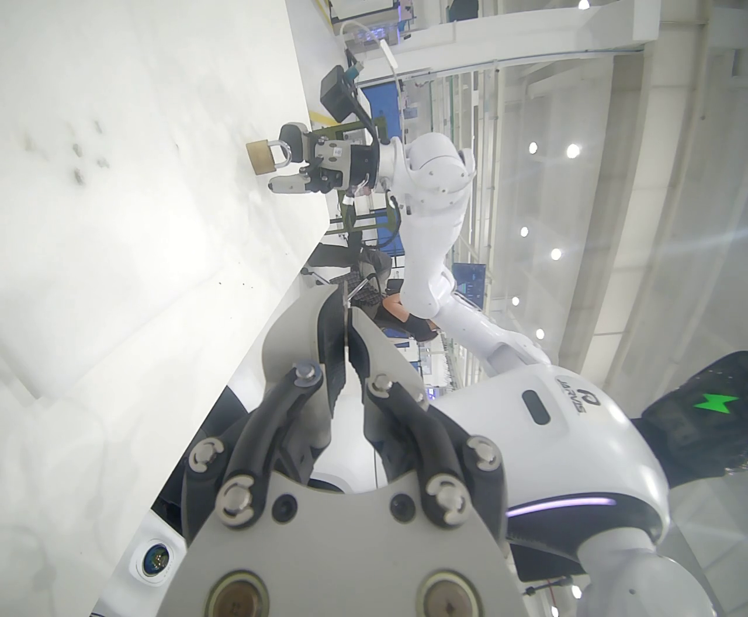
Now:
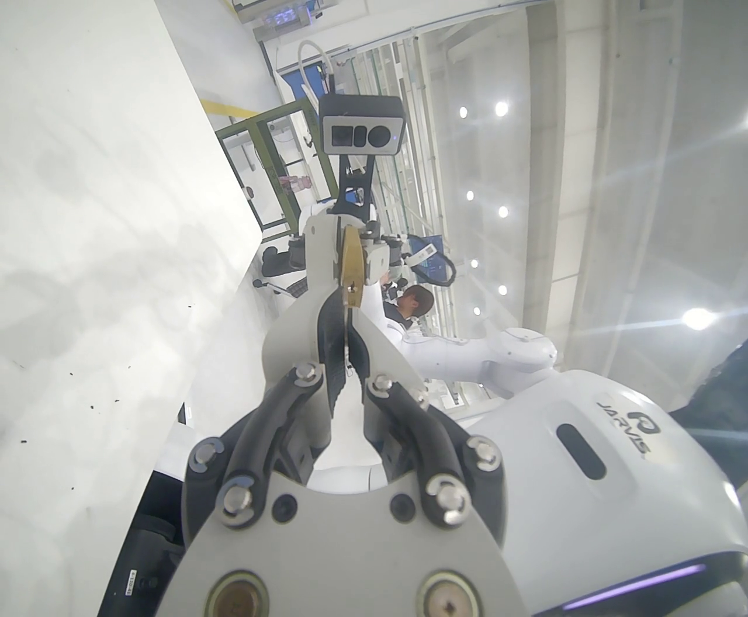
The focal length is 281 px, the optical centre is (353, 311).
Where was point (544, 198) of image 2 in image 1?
[601, 246]
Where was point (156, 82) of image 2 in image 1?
[287, 99]
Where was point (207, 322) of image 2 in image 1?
[290, 266]
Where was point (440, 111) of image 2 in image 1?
[509, 143]
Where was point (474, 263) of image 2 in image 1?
[515, 300]
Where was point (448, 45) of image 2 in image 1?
[530, 82]
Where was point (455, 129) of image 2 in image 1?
[521, 163]
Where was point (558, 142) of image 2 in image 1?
[625, 193]
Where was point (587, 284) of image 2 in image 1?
[630, 342]
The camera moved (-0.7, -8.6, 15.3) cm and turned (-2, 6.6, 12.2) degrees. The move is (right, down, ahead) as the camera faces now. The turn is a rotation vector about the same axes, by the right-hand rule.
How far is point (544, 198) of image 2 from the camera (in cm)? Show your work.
Same point in image 1: (601, 246)
Lens distortion: too large to triangulate
Estimated depth ≈ 379.7 cm
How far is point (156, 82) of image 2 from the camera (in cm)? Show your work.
Same point in image 1: (287, 99)
Lens distortion: too large to triangulate
Estimated depth ≈ 38.7 cm
